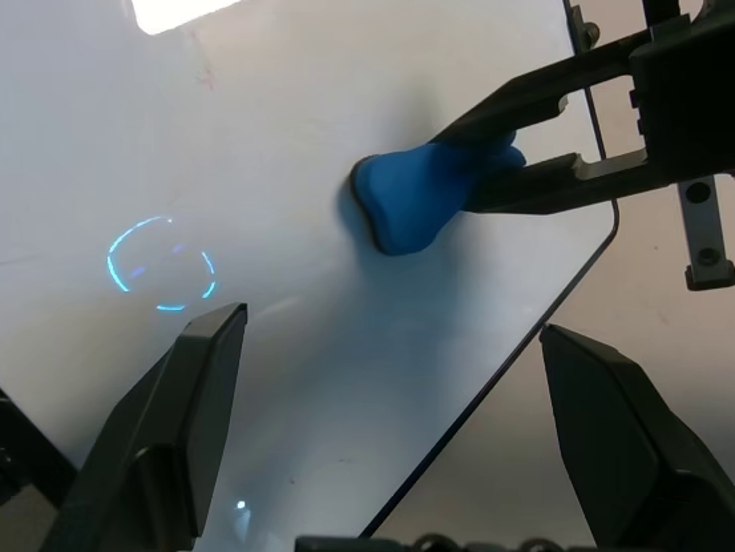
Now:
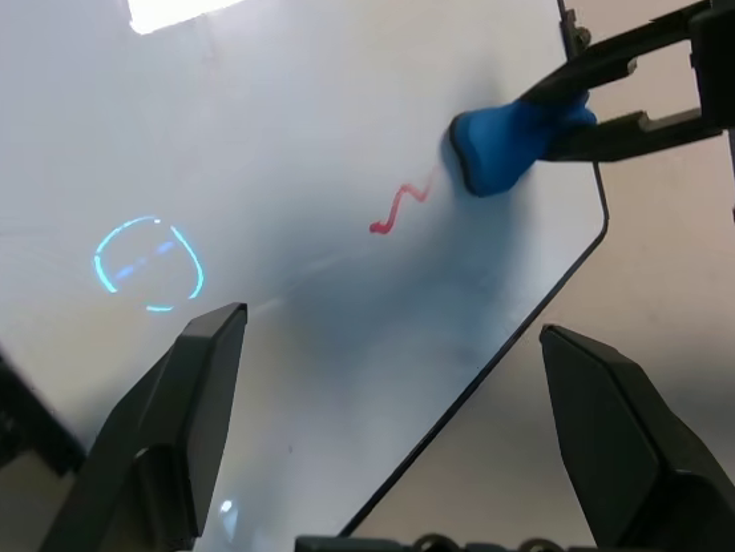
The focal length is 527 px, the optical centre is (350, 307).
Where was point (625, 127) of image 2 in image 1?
moved
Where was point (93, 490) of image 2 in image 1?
on the gripper
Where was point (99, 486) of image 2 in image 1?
on the gripper
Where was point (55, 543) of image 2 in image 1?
on the gripper
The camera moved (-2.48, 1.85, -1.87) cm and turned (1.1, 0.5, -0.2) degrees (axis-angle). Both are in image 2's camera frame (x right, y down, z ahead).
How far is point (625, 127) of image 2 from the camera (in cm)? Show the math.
Match in image 1: it moved, so can't triangulate
Depth by eye: about 23.0 cm
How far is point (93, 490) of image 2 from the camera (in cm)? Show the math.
Match in image 1: it moves with the camera, so can't triangulate
Depth by eye: about 6.8 cm
